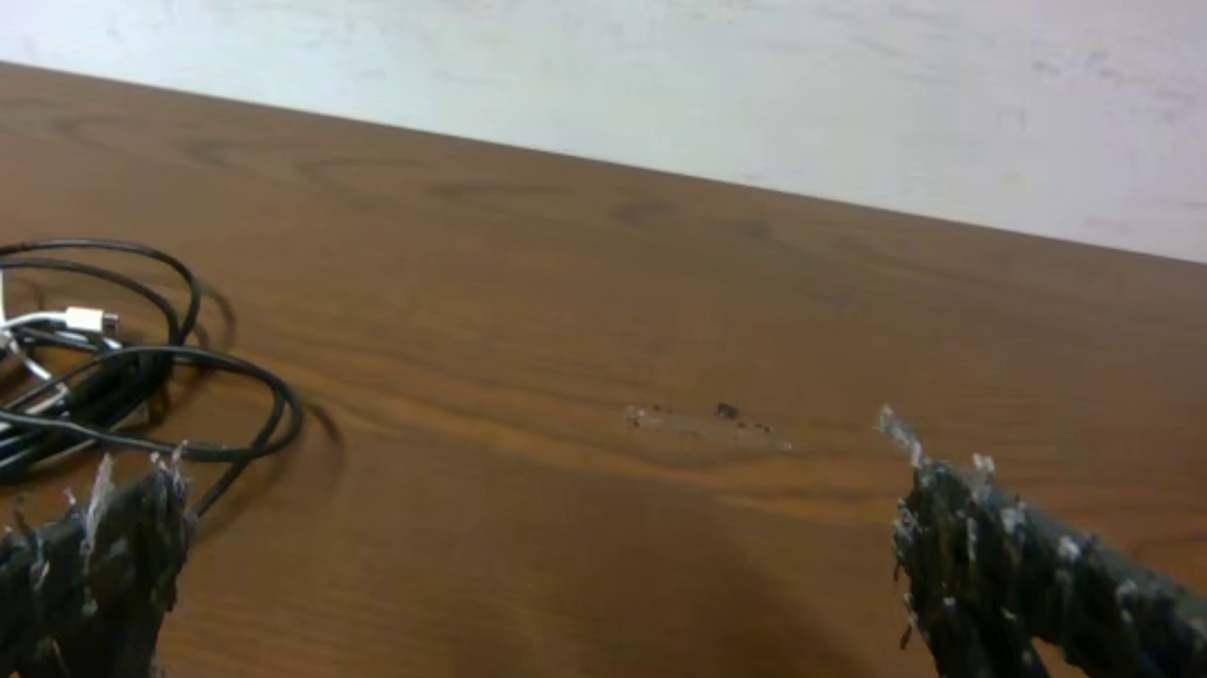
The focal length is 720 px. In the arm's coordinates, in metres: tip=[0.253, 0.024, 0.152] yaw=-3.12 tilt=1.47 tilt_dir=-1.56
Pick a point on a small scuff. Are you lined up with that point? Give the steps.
Small scuff: at (710, 427)
Going straight down, the gripper lands: below the image
Gap right in the image ≈ 0.102 m
Gap up in the image ≈ 0.204 m
Image right, in the arm's axes = (cos(yaw), sin(yaw)) = (cos(-3.12), sin(-3.12)) = (-1.000, -0.022)
Image up, in the arm's axes = (-sin(yaw), cos(yaw)) = (0.022, -1.000)
Move = gap right × image right + gap up × image up = 0.102 × (-1.000, -0.022) + 0.204 × (0.022, -1.000) = (-0.098, -0.206) m
Goal = tip + move = (0.253, 0.024) + (-0.098, -0.206) = (0.155, -0.182) m
Length of the move = √((-0.098)² + (-0.206)²) = 0.228 m
Lined up (within 0.02 m)? 0.228 ≥ 0.02, so no
